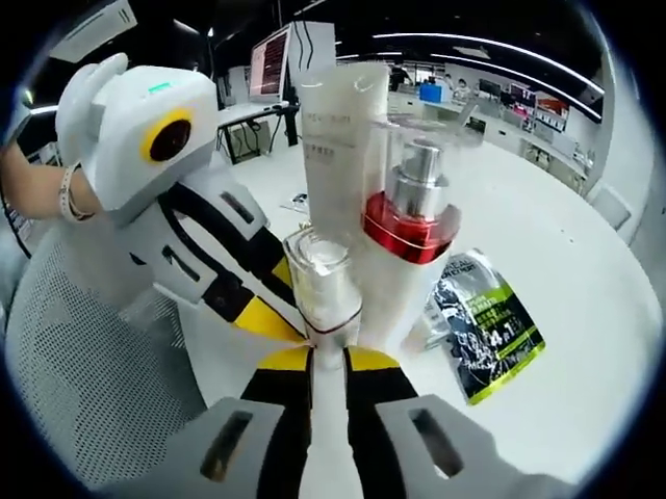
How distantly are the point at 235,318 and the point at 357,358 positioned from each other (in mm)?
66

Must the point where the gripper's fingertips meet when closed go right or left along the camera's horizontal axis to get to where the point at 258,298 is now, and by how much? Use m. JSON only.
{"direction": "left", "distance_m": 0.052}

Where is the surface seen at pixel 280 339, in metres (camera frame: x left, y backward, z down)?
(0.029, -0.118, 0.052)

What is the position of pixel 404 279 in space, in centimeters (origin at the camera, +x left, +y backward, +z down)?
(-3.0, -8.7, 1.2)

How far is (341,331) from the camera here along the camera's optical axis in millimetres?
106

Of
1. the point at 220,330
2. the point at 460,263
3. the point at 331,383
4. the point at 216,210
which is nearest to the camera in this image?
the point at 216,210

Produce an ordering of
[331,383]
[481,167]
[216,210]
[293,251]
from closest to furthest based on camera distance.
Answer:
1. [293,251]
2. [216,210]
3. [331,383]
4. [481,167]

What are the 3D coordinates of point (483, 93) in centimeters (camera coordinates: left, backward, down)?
(-313.9, -278.7, -323.3)

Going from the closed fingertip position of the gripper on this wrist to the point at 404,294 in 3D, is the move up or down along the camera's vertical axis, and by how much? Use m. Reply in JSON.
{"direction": "up", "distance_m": 0.035}

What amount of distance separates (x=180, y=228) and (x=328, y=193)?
0.296 ft

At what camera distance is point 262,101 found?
0.552 m

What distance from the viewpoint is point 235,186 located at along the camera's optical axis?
5.03 inches

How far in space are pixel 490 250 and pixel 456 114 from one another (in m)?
2.522

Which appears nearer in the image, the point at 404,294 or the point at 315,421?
the point at 404,294

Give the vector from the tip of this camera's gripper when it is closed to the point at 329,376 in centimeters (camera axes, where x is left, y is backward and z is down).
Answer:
(1.2, -2.4, 4.5)

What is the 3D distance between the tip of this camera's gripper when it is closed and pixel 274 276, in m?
0.060

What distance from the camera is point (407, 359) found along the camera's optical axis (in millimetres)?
158

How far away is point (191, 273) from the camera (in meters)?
0.100

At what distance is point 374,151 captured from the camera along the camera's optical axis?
8.3cm

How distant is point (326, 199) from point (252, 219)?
0.048 metres

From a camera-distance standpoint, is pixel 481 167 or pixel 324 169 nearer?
pixel 324 169

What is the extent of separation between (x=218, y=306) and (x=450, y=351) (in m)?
0.182

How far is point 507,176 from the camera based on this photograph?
17.06 inches

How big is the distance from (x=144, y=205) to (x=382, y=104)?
0.125 metres

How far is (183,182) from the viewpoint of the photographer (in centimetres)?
10.5

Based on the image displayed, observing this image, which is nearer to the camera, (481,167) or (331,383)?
(331,383)

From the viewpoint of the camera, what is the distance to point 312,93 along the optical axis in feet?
0.297
